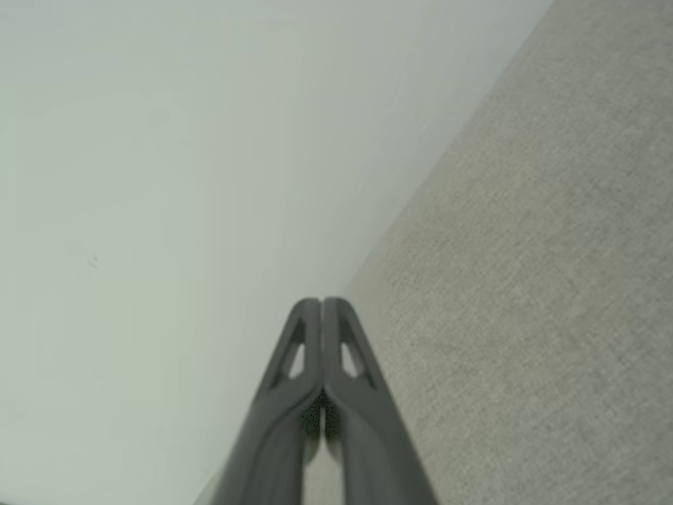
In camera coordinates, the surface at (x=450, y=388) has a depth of 26cm.
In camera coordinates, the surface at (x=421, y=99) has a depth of 60cm.
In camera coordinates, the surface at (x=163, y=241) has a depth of 66cm.
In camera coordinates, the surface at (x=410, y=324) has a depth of 32cm.
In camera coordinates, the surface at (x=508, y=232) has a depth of 28cm.
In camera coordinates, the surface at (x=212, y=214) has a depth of 65cm.
